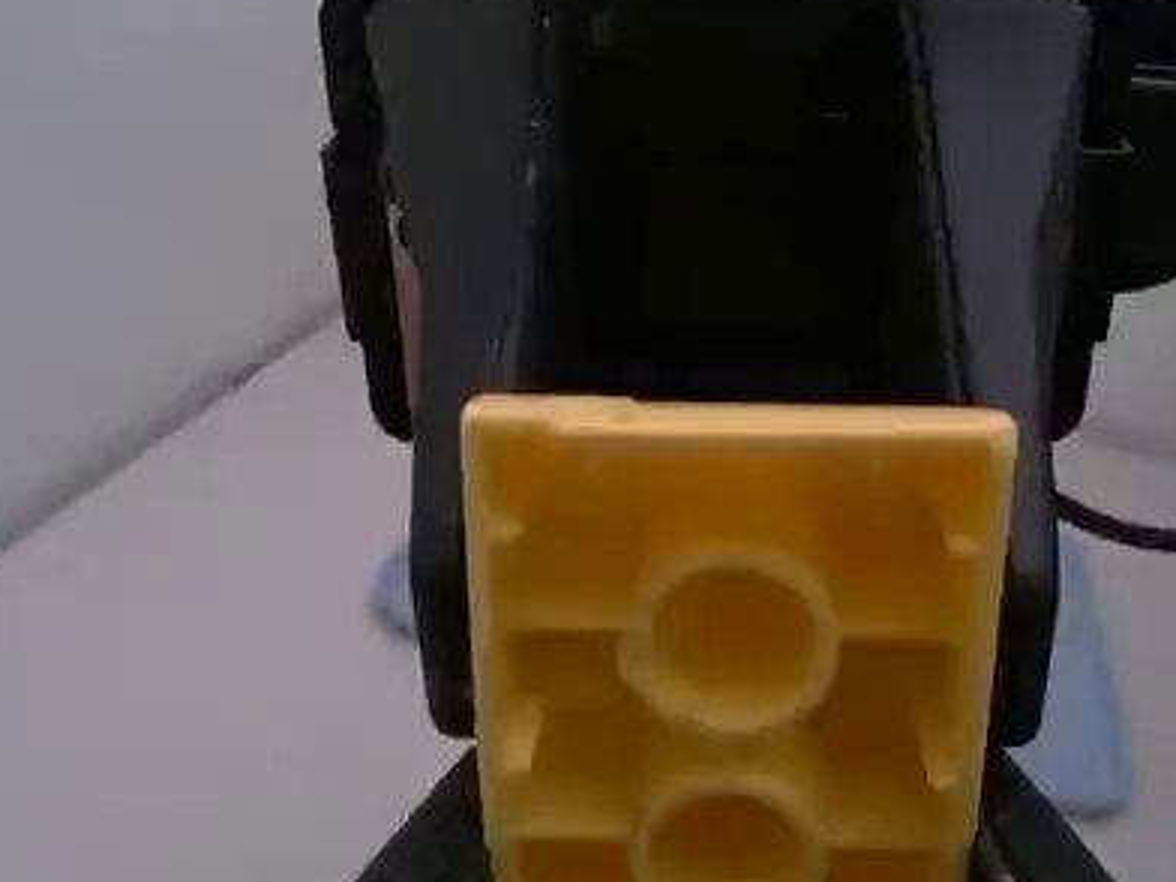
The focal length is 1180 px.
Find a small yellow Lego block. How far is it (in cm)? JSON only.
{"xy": [736, 604], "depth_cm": 6.8}
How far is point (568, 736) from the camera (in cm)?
7.0
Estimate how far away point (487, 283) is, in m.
0.091
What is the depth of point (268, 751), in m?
0.489
